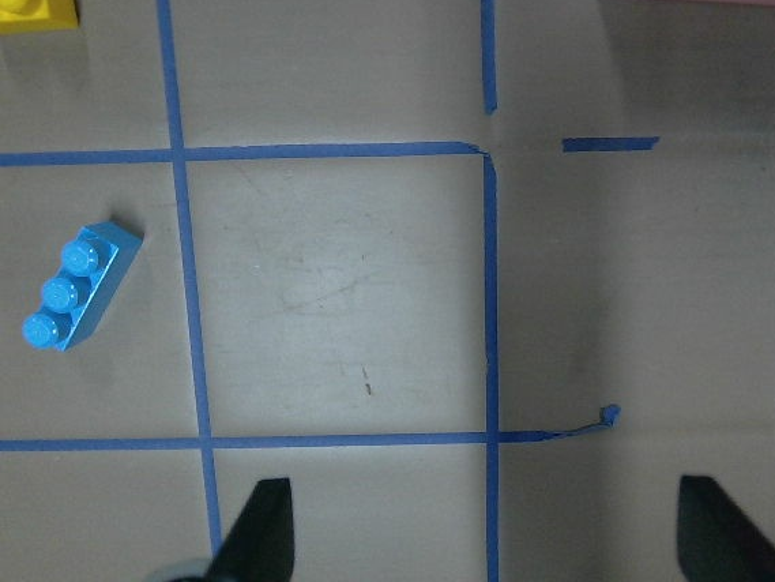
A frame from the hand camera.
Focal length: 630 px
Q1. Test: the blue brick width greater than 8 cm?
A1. No

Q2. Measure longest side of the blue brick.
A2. Looks like 10.0 cm.

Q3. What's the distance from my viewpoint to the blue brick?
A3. Somewhere near 45.2 cm.

